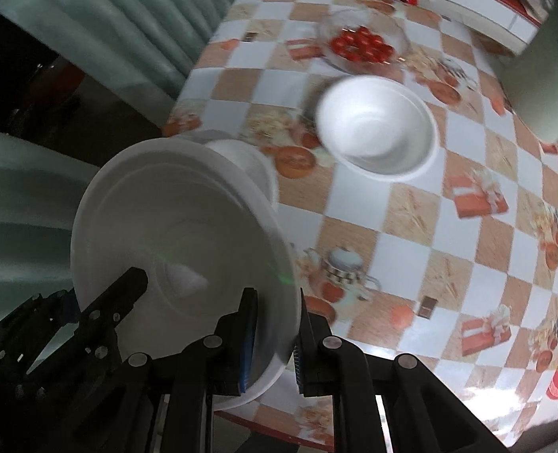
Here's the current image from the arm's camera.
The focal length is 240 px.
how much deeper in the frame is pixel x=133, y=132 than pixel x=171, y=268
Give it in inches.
Roughly 36.3 inches
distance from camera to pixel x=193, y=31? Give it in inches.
Roughly 24.0 inches
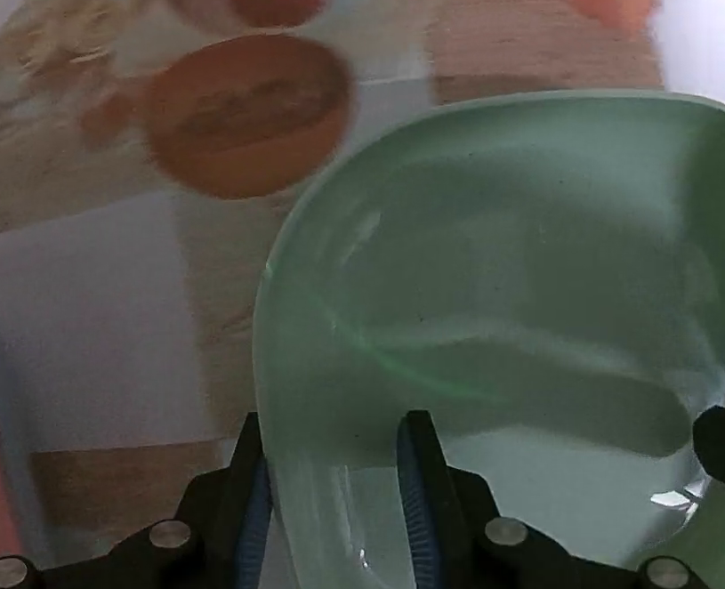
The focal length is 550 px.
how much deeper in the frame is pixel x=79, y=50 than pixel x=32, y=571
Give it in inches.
Roughly 2.4 inches
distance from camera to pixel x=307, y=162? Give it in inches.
Roughly 5.0 inches
